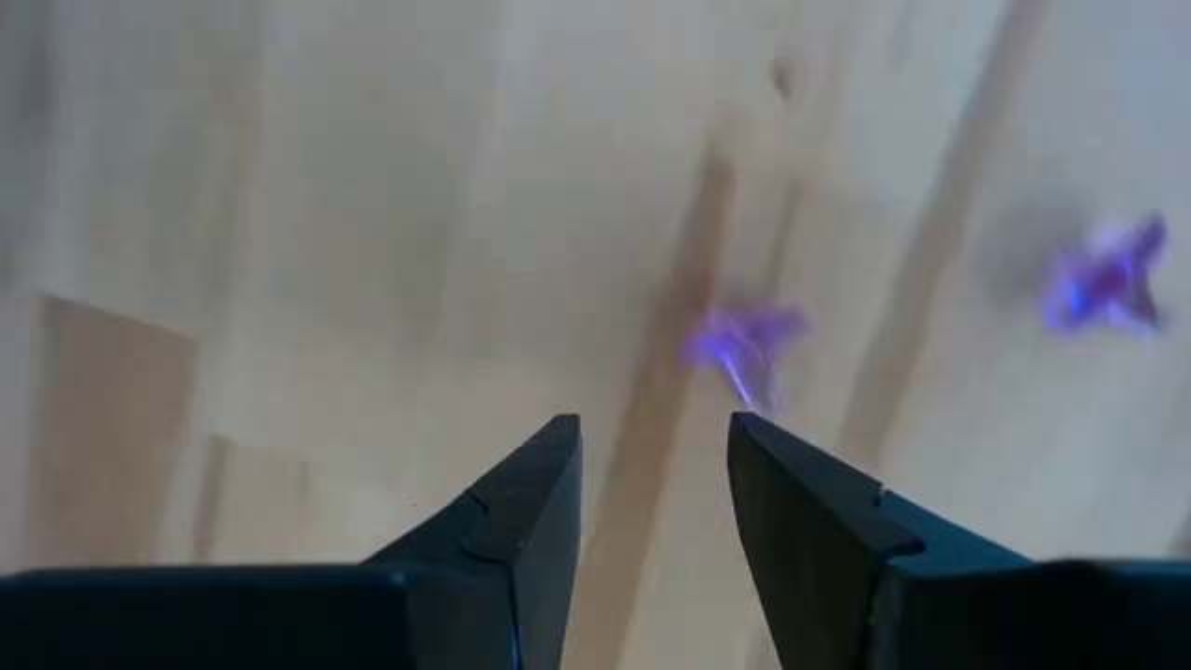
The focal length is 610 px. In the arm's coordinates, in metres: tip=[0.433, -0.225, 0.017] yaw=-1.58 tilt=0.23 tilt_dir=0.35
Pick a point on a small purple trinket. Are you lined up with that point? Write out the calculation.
Small purple trinket: at (739, 345)
Where the gripper would land: (665, 410)
Error right in the image ≈ 0.016 m
Error up in the image ≈ 0.015 m
Image right, in the arm's axes = (cos(yaw), sin(yaw)) = (cos(-1.58), sin(-1.58)) = (-0.009, -1.000)
Image up, in the arm's axes = (-sin(yaw), cos(yaw)) = (1.000, -0.009)
Move = error right × image right + error up × image up = 0.016 × (-0.009, -1.000) + 0.015 × (1.000, -0.009) = (0.015, -0.016) m
Target = tip + move = (0.433, -0.225) + (0.015, -0.016) = (0.448, -0.241) m
Distance to move = √(0.015² + (-0.016)²) = 0.022 m
Lined up (within 0.02 m)? 0.022 ≥ 0.02, so no
